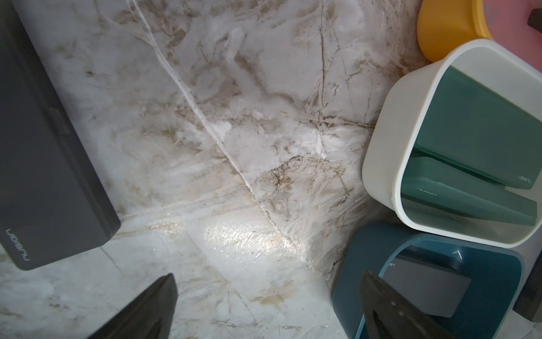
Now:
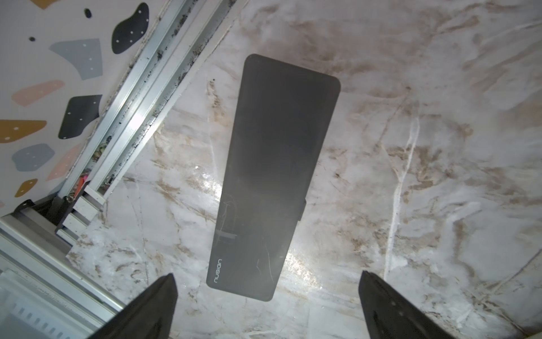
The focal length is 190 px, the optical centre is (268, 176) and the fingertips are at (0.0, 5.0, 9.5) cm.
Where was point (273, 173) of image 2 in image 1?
out of view
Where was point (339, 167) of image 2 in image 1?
[84, 63]
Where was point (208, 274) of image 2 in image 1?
[12, 255]
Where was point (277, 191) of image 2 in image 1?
out of view
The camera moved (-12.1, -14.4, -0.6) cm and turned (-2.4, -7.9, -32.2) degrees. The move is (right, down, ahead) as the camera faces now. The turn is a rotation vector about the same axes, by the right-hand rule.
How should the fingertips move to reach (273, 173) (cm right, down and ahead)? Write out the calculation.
Same point in image 1: out of view, so can't triangulate
Depth ≈ 14.8 cm
Right of the camera = (x − centre x) × depth / focal length = (273 − 268) × 14.8 / 190 = 0.4 cm
Down from the camera = (y − centre y) × depth / focal length = (173 − 176) × 14.8 / 190 = -0.2 cm
Offset = (right, down, depth) − fingertips = (0.4, -0.2, 14.8) − (0.0, 5.0, 9.5) = (0.4, -5.2, 5.3) cm
Between the fingers? no
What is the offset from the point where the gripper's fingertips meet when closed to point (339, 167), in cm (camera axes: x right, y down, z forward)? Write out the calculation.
Same point in image 1: (84, 63)
Lens distortion: small
Without the rotation = (84, 63) rotated by (2.4, 7.9, 32.2) degrees = (204, -7)
Disparity in y = -7 − 167 = -174 px
Pixels from centre = -7 − 176 = -183 px
Depth = (focal length × move down − pixels from centre × move ahead) / disparity = (190 × (-14.4) − (-183) × (-0.6)) / (-174) = (-2736 − 109.8) / (-174) = -2845.8 / (-174) = 16.4 cm
Right of the camera = (x − centre x) × depth / focal length = (339 − 268) × 16.4 / 190 = 6.1 cm
Down from the camera = (y − centre y) × depth / focal length = (167 − 176) × 16.4 / 190 = -0.8 cm
Offset = (right, down, depth) − fingertips = (6.1, -0.8, 16.4) − (0.0, 5.0, 9.5) = (6.1, -5.8, 6.9) cm
Between the fingers? no
